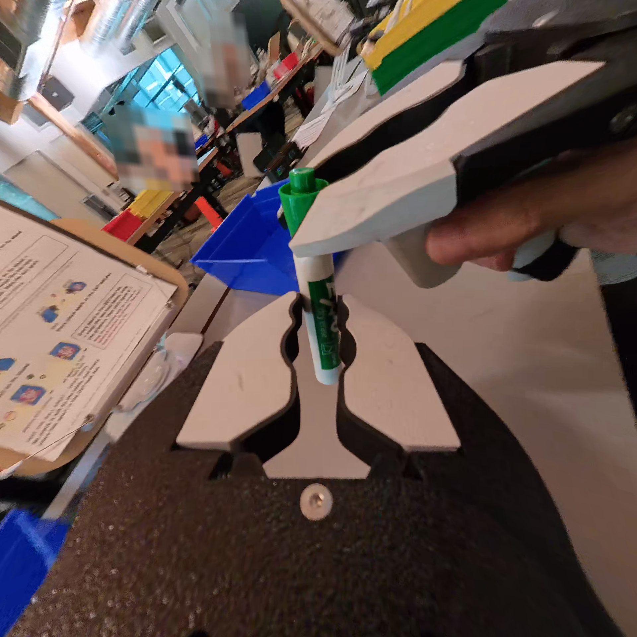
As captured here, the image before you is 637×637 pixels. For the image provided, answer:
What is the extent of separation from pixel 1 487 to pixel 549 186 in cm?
101.0

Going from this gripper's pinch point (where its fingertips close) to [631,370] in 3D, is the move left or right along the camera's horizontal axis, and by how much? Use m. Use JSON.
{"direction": "right", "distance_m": 0.225}

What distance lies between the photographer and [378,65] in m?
0.634

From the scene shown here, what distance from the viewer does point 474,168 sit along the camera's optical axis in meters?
0.071

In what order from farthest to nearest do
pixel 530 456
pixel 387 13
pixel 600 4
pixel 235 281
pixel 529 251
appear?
pixel 387 13 > pixel 235 281 > pixel 530 456 > pixel 529 251 > pixel 600 4

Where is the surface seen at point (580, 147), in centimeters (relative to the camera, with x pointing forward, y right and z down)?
(6.7, 6.6, -4.3)

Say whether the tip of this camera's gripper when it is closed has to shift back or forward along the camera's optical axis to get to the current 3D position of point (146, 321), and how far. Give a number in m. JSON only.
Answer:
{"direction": "forward", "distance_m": 0.289}

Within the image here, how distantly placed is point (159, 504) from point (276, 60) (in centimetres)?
415.1

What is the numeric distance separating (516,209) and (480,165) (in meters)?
0.024

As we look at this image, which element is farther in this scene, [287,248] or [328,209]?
[287,248]

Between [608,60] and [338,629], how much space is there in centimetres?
13.0

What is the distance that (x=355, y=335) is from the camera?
0.315 ft

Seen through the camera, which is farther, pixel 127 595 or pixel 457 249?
pixel 457 249

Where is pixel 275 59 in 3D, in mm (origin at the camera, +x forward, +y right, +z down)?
(2957, -472, -2861)

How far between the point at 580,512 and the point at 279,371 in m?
0.216

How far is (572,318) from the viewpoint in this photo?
224 mm

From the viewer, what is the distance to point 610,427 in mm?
177

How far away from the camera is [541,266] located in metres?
0.128

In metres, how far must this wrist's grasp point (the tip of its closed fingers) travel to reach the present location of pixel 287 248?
0.457

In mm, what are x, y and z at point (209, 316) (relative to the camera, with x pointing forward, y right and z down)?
(588, -239, -4)

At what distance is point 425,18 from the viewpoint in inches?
22.35

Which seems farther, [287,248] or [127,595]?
[287,248]

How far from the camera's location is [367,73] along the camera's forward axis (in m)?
1.053

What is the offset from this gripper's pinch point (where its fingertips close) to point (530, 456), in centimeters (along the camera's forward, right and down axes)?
(4.7, 15.1, 10.8)

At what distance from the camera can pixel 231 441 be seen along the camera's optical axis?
0.063 metres

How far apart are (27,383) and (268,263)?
1.147ft

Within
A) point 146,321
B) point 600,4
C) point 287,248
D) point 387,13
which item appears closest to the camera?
point 600,4
